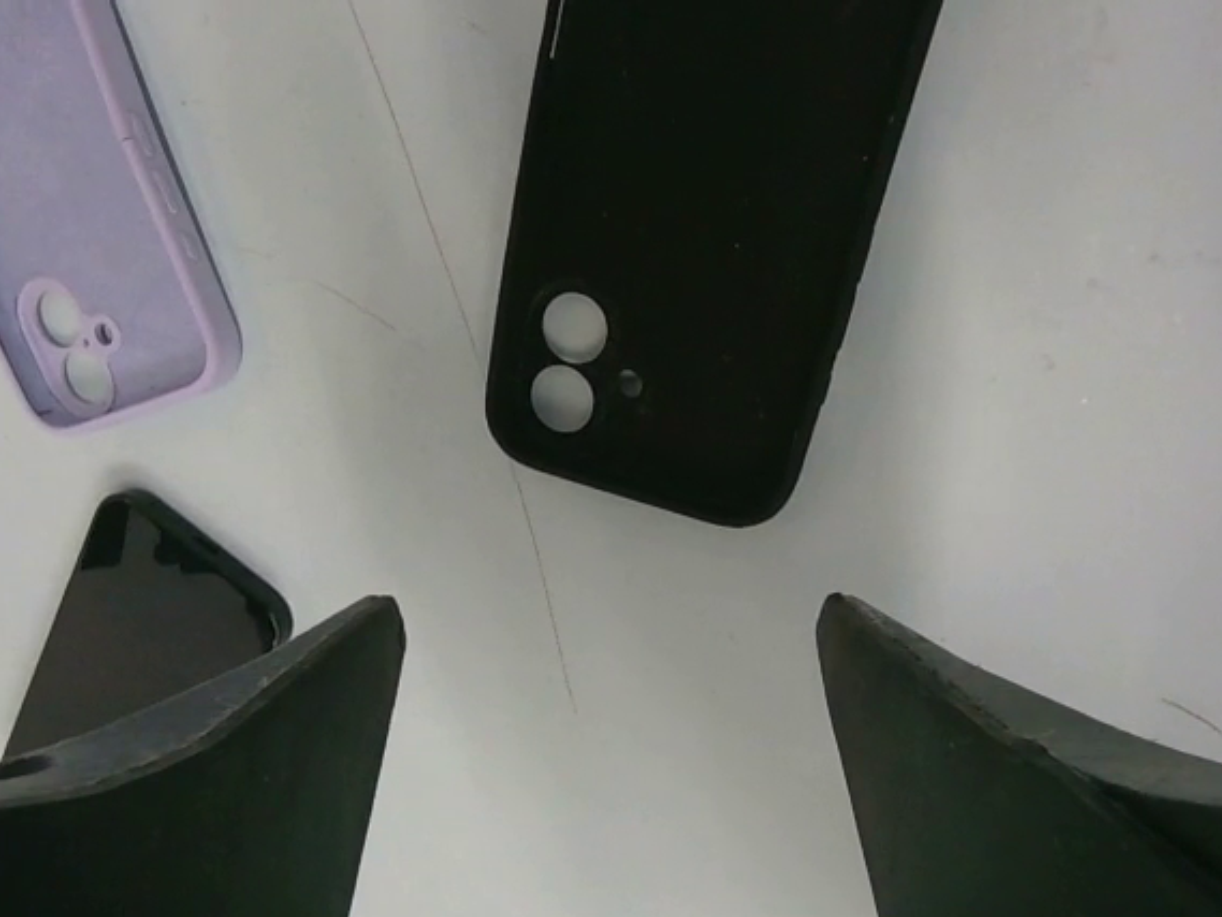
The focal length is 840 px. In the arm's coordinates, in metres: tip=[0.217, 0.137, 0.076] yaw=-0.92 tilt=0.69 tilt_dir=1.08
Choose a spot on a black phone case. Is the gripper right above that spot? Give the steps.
Black phone case: pixel (714, 140)
Going straight down, the gripper lands at: (674, 515)
Gap right in the image ~ 0.007 m
Gap up in the image ~ 0.082 m
Image right, in the arm's axes = (cos(yaw), sin(yaw)) = (cos(-0.92), sin(-0.92)) = (0.606, -0.796)
Image up, in the arm's axes = (-sin(yaw), cos(yaw)) = (0.796, 0.606)
Move = gap right * image right + gap up * image up = 0.007 * (0.606, -0.796) + 0.082 * (0.796, 0.606) = (0.070, 0.044) m
Target = tip + move = (0.217, 0.137) + (0.070, 0.044) = (0.287, 0.181) m
Distance to move = sqrt(0.070**2 + 0.044**2) = 0.083 m
Lined up (within 0.02 m)? 0.083 >= 0.02, so no
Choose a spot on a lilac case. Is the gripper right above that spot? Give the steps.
Lilac case: pixel (44, 159)
Going straight down, the gripper lands at: (674, 515)
Gap right in the image ~ -0.186 m
Gap up in the image ~ 0.086 m
Image right, in the arm's axes = (cos(yaw), sin(yaw)) = (cos(-0.92), sin(-0.92)) = (0.606, -0.796)
Image up, in the arm's axes = (-sin(yaw), cos(yaw)) = (0.796, 0.606)
Move = gap right * image right + gap up * image up = -0.186 * (0.606, -0.796) + 0.086 * (0.796, 0.606) = (-0.044, 0.200) m
Target = tip + move = (0.217, 0.137) + (-0.044, 0.200) = (0.173, 0.337) m
Distance to move = sqrt((-0.044)**2 + 0.200**2) = 0.205 m
Lined up (within 0.02 m)? 0.205 >= 0.02, so no
